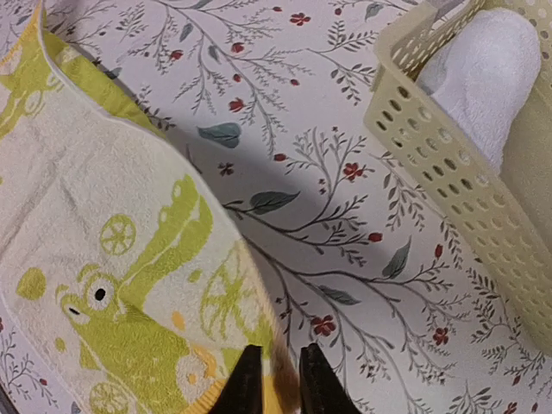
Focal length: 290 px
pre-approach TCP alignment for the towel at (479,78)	Right by 0.127 m / up by 0.099 m.
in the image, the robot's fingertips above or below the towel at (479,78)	Below.
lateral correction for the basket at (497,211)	Right.
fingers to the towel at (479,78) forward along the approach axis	0.101 m.
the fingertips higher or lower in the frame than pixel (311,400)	Higher.
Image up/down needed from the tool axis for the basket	Up.
